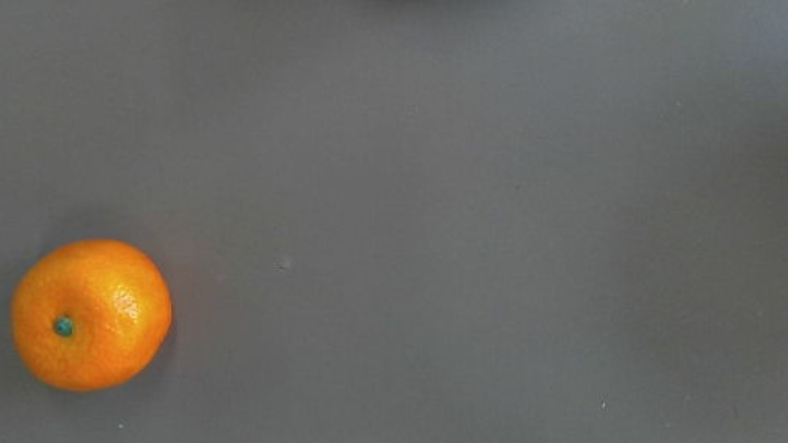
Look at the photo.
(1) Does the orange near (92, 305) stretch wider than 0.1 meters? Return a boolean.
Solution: False
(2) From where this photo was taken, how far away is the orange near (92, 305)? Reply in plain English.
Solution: I'd estimate 0.315 meters.
